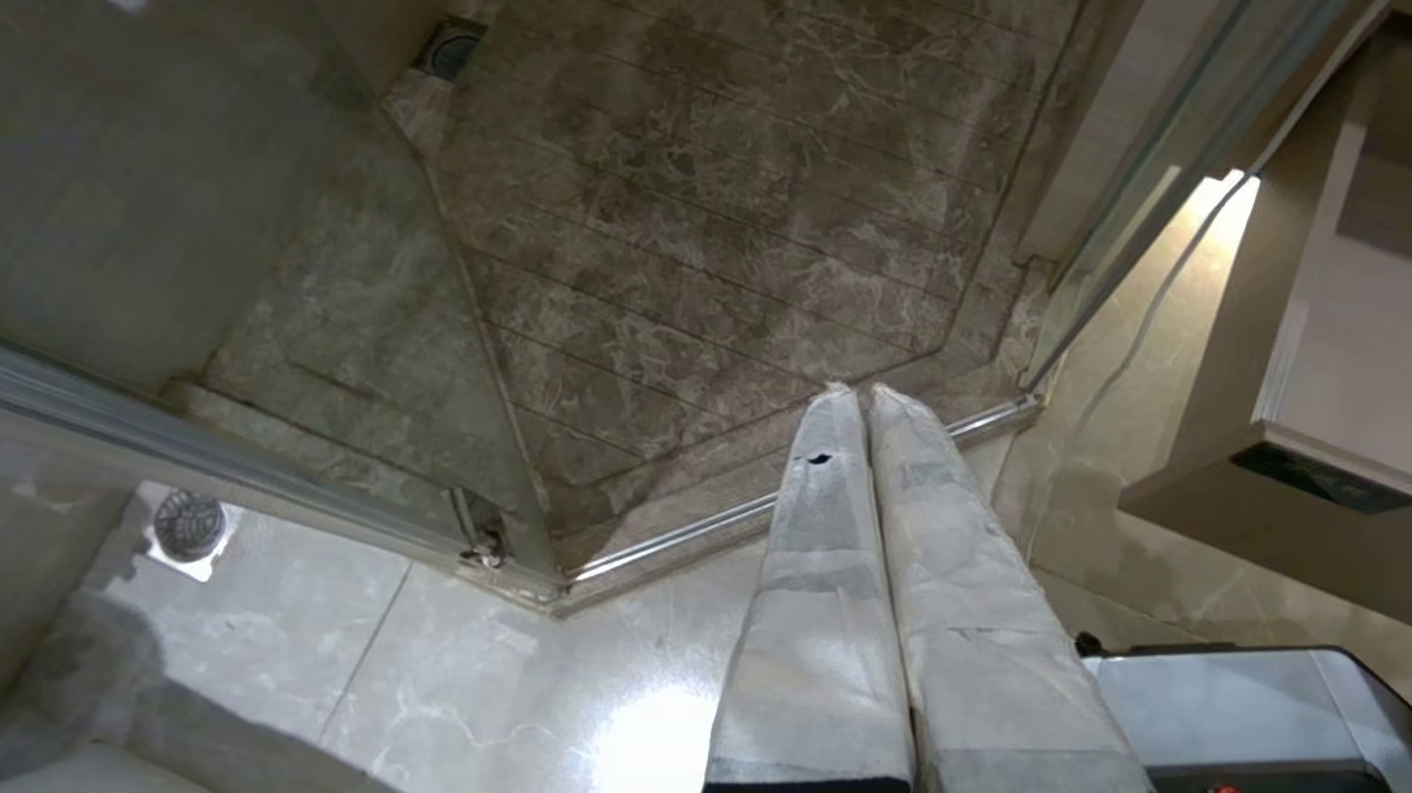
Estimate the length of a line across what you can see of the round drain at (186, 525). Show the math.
Physical size ≈ 8.2 cm
Edges: (154, 515), (220, 537)
Size in pixels = √((220 - 154)² + (537 - 515)²) = 70 px
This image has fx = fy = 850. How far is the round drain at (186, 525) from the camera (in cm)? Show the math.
Depth = focal length × physical size / size in pixels = 850 × 8.2 / 70 = 99.6 cm
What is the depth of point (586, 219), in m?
1.029
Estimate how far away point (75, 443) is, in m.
0.295
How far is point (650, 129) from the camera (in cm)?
106.4
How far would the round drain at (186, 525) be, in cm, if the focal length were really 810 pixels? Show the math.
Depth = focal length × physical size / size in pixels = 810 × 8.2 / 70 = 94.9 cm
